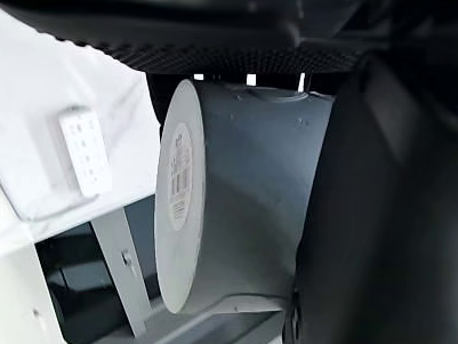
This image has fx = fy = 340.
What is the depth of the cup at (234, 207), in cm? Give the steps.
Real size ~ 5.3 cm
Endpoints: (222, 300), (251, 86)
Apparent size = sqrt((251 - 222)**2 + (300 - 86)**2) = 216 px
Depth = focal length * real size / apparent size = 340 * 5.3 / 216 = 8.3 cm
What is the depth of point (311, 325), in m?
0.07
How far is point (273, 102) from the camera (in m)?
0.09
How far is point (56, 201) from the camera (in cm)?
83.8
